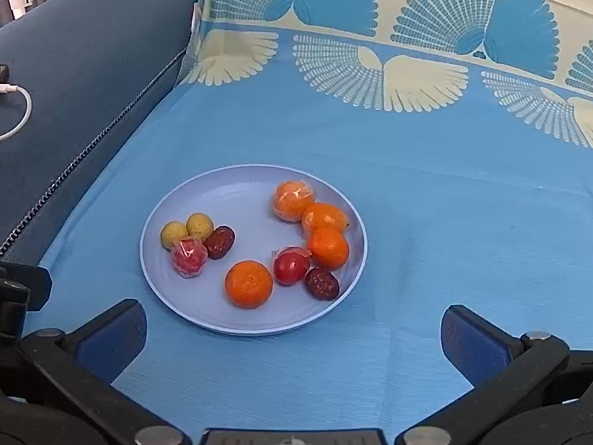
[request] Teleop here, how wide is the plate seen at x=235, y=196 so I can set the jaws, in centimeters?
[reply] It's about 19.8cm across.
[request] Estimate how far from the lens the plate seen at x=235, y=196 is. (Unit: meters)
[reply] Estimated at 0.456m.
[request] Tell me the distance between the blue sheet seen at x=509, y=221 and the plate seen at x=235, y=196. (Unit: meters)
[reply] It's about 0.287m.
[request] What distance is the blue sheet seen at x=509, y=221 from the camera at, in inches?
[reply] The blue sheet seen at x=509, y=221 sits about 17.4in away.
